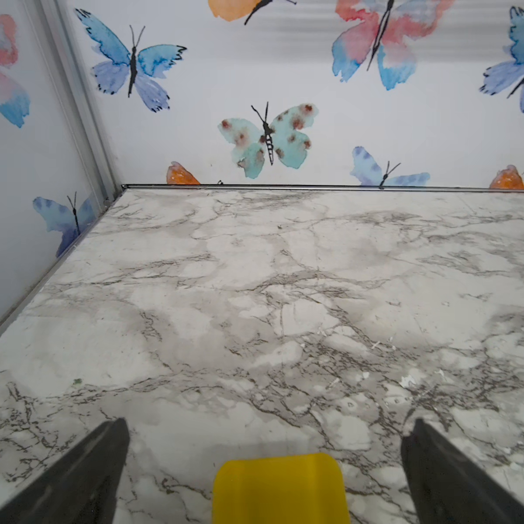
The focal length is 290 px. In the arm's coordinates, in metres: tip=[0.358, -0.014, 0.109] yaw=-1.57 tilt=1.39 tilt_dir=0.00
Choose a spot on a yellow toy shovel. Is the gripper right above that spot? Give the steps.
Yellow toy shovel: at (279, 490)
Going straight down, the gripper lands at: (262, 518)
Error right in the image ≈ 0.009 m
Error up in the image ≈ 0.011 m
Image right, in the arm's axes = (cos(yaw), sin(yaw)) = (cos(-1.57), sin(-1.57)) = (0.001, -1.000)
Image up, in the arm's axes = (-sin(yaw), cos(yaw)) = (1.000, 0.001)
Move = error right · image right + error up · image up = 0.009 · (0.001, -1.000) + 0.011 · (1.000, 0.001) = (0.011, -0.009) m
Goal = tip + move = (0.358, -0.014) + (0.011, -0.009) = (0.369, -0.023) m
Distance to move = √(0.011² + (-0.009)²) = 0.014 m
Lined up (within 0.02 m)? 0.014 < 0.02, so yes
